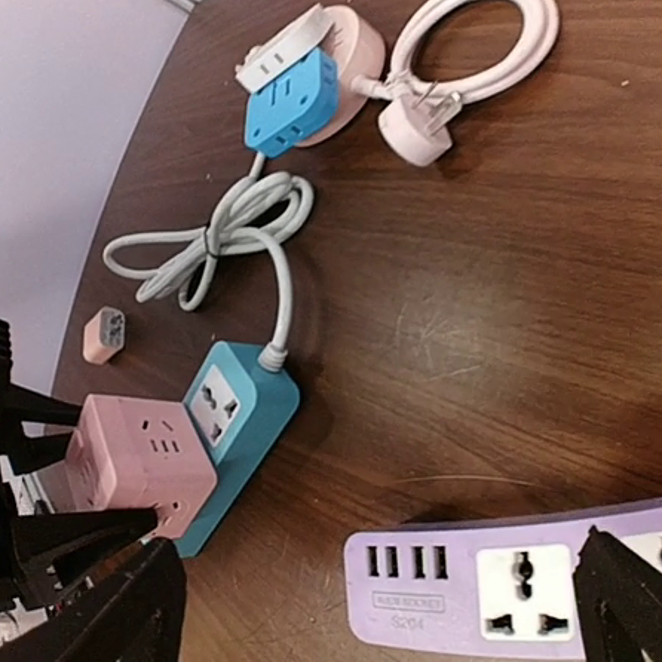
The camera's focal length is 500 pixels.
Is the pointing axis of your fingers within 2 inches of the blue plug @ (x=294, y=106)? (Y/N) N.
What is the projected distance from the fingertips to the purple socket strip @ (x=481, y=588) along the approach direction? Tell me briefly. Around 1.5 inches to go.
The purple socket strip @ (x=481, y=588) relative to the end effector axis, up/down, as seen from the wrist camera? Tell me briefly. The purple socket strip @ (x=481, y=588) is 2.6 inches down.
The blue plug @ (x=294, y=106): still ahead of the fingertips after they advance 20 inches in the direction they face? (Y/N) N.
